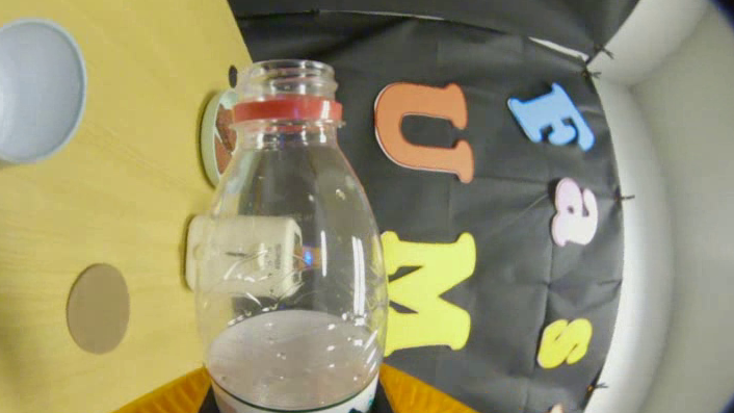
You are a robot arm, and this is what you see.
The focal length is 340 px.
Quick check: how far is the spot at x=399, y=92 from the round brownish coaster seen at x=98, y=309 (centimeters)?

93.8 cm.

Compute the depth of the round brownish coaster seen at x=98, y=309 in camera coordinates. Use centimeters.

25.5 cm.

Could you estimate how much farther the spot at x=399, y=92 is from the camera than the spot at x=169, y=187 (centimeters)?

51.6 cm.

What is the distance between the spot at x=202, y=58 and the spot at x=190, y=330, measured point to point (centimeters)?

56.8 cm.

camera to the spot at x=30, y=228 distance pls
Use centimeters.

17.9 cm.

How much more distant from the viewpoint is the spot at x=417, y=183 than the spot at x=190, y=330 (centimeters)?

44.4 cm.

